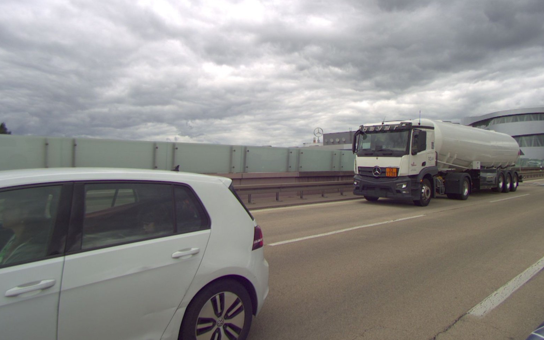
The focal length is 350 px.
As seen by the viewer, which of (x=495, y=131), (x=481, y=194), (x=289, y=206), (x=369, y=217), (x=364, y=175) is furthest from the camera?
(x=495, y=131)

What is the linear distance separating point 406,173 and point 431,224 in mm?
3651

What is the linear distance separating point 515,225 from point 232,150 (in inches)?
344

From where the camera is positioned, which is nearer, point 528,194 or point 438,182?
point 438,182

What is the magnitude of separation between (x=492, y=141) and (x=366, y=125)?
8157mm

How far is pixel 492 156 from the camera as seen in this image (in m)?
17.4

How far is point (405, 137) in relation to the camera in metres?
14.3

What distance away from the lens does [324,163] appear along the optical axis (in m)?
16.5

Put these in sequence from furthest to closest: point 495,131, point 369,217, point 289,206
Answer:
point 495,131
point 289,206
point 369,217

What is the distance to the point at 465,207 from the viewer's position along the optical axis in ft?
39.5

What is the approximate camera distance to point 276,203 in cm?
1201

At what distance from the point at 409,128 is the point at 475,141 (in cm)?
487

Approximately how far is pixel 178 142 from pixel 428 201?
8982 millimetres

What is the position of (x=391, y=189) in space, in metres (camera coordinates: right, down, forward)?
(4.28, 0.67, 12.60)

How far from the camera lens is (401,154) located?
12.2 meters

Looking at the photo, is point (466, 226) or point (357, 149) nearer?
point (466, 226)

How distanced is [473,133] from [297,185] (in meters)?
8.96

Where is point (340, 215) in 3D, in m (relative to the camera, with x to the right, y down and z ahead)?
(1.92, 1.23, 9.88)

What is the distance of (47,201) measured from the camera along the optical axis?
2061mm

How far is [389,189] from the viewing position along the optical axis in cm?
1270

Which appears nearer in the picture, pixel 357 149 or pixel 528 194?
pixel 357 149

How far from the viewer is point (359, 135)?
553 inches

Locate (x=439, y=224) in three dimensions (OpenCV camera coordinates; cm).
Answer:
(407, 128, 863)
